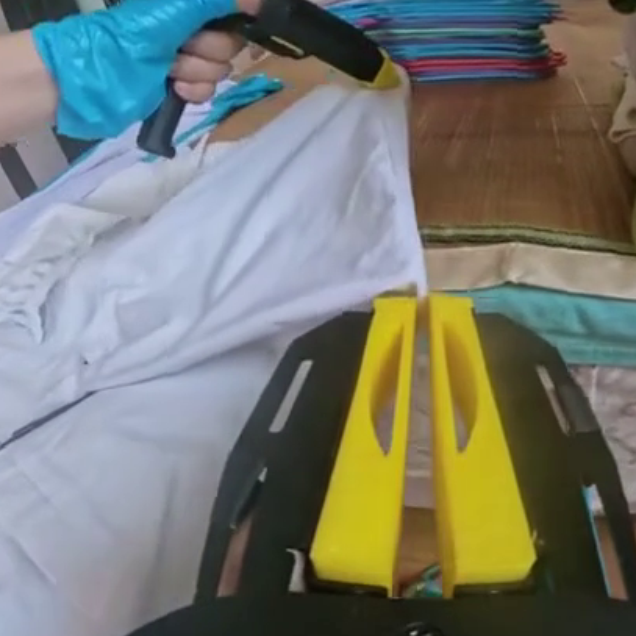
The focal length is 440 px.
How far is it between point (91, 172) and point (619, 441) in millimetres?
968

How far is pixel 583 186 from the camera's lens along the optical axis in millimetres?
269

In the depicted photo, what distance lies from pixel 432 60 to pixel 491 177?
381 millimetres

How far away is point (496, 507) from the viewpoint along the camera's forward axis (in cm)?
6.3

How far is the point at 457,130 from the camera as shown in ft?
1.338

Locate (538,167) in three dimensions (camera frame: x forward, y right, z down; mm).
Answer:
(305, 171, -121)

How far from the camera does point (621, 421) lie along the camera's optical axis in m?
0.252

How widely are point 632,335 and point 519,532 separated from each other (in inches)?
8.07

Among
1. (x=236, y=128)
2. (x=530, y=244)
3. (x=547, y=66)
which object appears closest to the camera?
(x=530, y=244)

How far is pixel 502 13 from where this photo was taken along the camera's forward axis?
431 millimetres

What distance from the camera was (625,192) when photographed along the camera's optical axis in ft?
0.818

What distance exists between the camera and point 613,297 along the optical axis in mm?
200

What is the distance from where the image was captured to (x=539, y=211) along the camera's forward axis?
26.0 cm

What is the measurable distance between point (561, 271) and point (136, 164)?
584 millimetres

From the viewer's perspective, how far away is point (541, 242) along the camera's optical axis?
23.7 centimetres

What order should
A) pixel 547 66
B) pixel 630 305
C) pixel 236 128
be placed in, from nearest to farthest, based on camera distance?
pixel 630 305
pixel 547 66
pixel 236 128

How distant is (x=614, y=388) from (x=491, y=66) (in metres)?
0.510

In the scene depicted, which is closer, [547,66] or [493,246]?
[493,246]

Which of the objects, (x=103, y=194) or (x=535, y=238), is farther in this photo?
(x=103, y=194)

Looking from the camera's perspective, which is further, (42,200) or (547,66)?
(42,200)

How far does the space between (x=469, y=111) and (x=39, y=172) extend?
3.368 m

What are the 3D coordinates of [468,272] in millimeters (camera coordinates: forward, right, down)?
(241, 86, -26)

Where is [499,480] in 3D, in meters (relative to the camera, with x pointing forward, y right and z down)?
(0.067, 0.030, 0.028)
